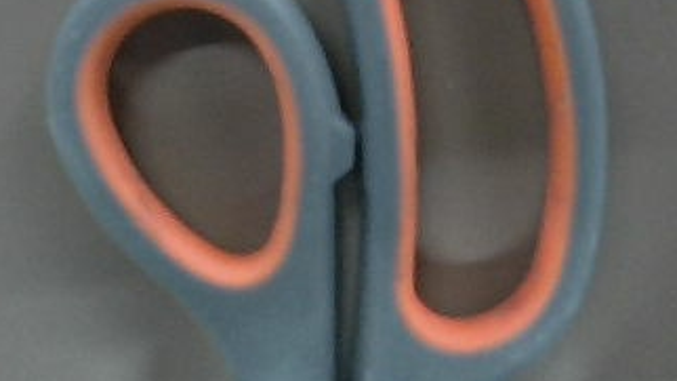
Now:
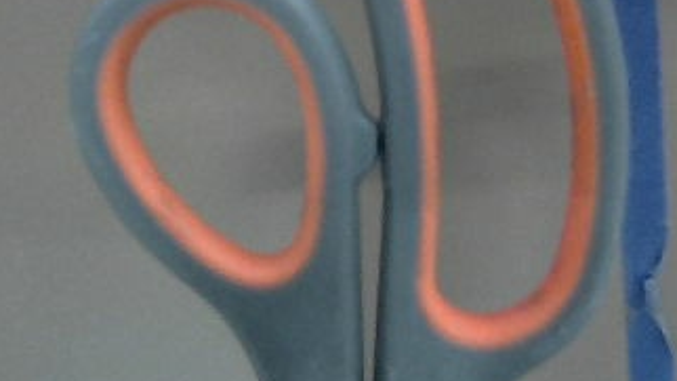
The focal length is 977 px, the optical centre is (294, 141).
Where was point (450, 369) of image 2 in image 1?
moved
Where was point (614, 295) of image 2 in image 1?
out of view
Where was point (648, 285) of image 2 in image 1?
out of view
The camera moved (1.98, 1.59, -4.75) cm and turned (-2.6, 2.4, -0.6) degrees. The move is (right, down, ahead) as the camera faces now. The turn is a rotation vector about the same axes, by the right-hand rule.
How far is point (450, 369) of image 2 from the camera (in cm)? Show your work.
In image 1: it moved, so can't triangulate
Estimated depth ≈ 14.0 cm
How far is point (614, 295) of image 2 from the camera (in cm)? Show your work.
In image 1: out of view, so can't triangulate
Estimated depth ≈ 20.3 cm
